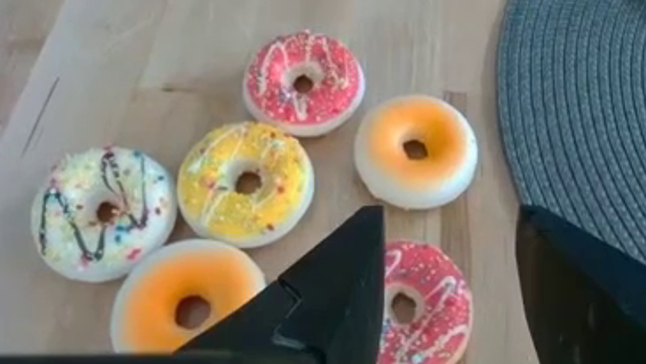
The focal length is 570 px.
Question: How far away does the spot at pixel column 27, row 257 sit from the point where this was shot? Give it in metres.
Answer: 0.23m

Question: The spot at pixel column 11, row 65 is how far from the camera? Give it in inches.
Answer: 10in

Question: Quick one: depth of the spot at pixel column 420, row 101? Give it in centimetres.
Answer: 23cm

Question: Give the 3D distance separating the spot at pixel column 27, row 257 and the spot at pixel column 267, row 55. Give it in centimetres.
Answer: 12cm

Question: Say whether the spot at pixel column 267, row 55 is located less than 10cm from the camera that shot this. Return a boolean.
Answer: false

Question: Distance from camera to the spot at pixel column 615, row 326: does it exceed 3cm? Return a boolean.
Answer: true

